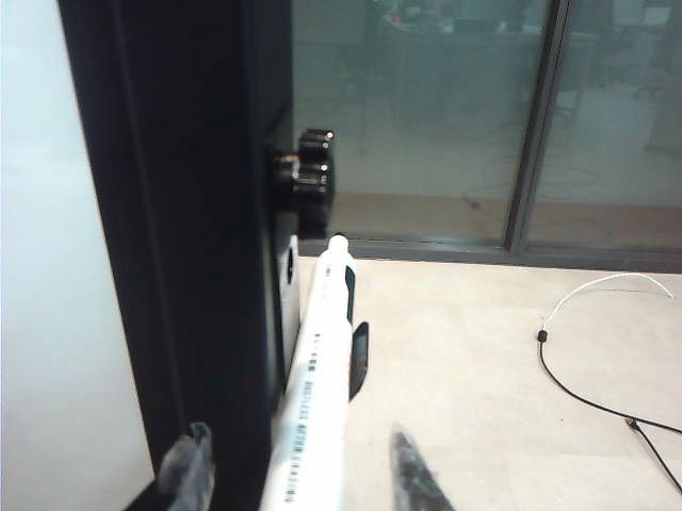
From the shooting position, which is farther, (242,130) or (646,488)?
(646,488)

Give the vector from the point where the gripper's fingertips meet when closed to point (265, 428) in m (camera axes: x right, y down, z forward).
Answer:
(-0.009, 0.001, 0.011)

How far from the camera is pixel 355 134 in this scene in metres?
1.704

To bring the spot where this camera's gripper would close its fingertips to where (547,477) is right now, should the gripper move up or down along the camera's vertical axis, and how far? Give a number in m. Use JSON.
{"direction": "down", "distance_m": 0.454}

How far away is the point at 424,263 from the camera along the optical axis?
1928mm

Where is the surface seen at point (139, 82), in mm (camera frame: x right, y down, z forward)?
(-33, -27, 77)

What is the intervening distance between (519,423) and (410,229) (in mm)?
868

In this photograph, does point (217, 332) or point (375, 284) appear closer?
point (217, 332)

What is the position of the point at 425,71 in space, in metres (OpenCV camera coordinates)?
(0.258, -0.598, 1.593)

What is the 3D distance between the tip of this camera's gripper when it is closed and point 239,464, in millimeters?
26

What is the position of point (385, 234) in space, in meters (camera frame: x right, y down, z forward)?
(0.150, -0.076, 1.897)

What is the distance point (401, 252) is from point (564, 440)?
91.9 centimetres

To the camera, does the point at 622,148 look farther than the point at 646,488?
Yes

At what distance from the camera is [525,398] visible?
4.231ft

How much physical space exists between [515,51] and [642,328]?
1001mm

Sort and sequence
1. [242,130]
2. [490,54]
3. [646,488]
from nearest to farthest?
[242,130] < [646,488] < [490,54]

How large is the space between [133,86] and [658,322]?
1949 millimetres

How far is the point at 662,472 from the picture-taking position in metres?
1.100

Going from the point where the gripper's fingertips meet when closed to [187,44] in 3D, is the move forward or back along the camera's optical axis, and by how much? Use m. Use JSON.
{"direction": "back", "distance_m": 0.023}

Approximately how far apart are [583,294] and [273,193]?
6.330ft

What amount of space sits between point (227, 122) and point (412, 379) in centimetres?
131.5

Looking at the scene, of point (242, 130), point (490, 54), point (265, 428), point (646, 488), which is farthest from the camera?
point (490, 54)

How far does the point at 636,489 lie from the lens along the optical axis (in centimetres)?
105.7

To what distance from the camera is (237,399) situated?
0.343 feet

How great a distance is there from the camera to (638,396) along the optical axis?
1.322 m

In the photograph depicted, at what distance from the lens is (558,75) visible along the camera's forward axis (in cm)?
154.5

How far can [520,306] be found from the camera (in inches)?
66.56
